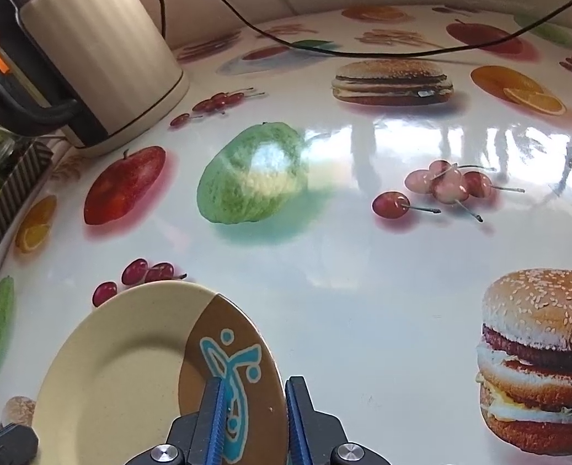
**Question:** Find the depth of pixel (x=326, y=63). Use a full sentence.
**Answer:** The camera is separated from pixel (x=326, y=63) by 27.8 cm.

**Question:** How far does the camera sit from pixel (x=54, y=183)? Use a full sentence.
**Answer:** The distance between the lens and pixel (x=54, y=183) is 30.8 cm.

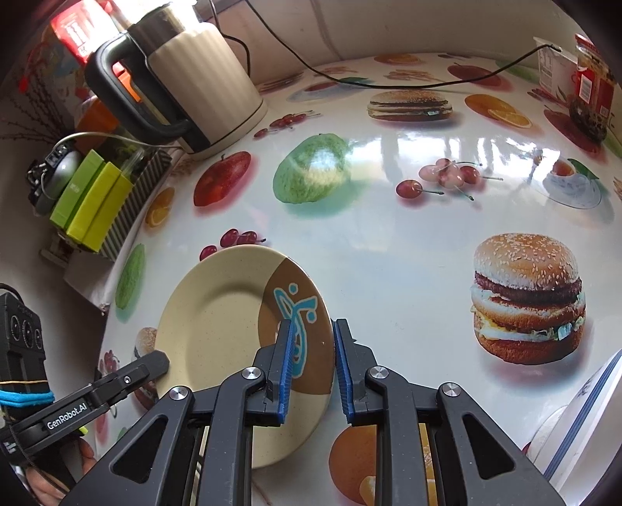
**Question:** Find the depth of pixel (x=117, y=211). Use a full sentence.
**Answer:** The camera is separated from pixel (x=117, y=211) by 32.2 cm.

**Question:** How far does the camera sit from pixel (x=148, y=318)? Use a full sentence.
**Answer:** The distance between the lens and pixel (x=148, y=318) is 20.3 cm.

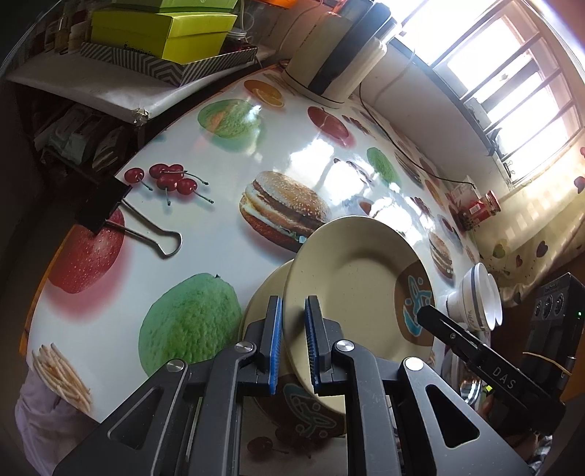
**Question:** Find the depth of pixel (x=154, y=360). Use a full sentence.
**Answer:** The camera is separated from pixel (x=154, y=360) by 11.3 cm.

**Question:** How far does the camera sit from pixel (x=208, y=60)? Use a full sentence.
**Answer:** The distance between the lens and pixel (x=208, y=60) is 22.7 cm.

